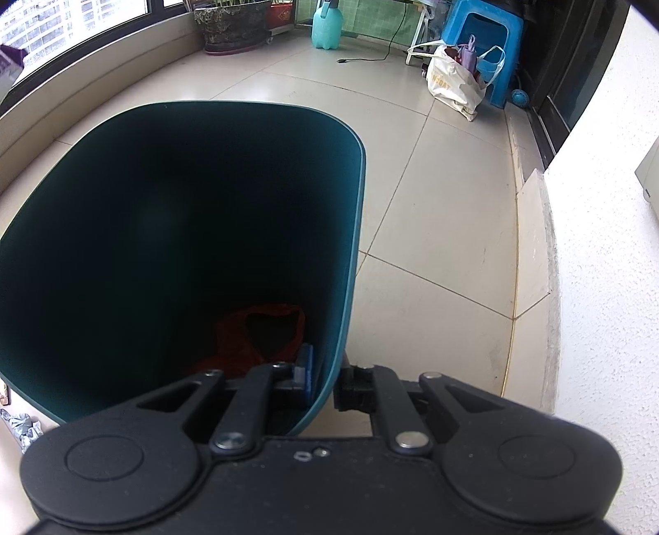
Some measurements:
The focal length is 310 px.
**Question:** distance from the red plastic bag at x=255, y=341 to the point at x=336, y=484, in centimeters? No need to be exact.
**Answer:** 31 centimeters

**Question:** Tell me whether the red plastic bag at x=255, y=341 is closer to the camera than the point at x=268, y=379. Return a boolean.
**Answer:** false

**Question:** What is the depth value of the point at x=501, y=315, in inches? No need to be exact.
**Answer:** 18 inches

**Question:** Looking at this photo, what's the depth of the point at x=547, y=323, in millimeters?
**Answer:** 353 millimeters

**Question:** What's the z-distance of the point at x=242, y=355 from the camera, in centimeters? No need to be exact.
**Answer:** 32 centimeters

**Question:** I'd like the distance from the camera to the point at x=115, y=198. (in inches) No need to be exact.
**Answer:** 8 inches

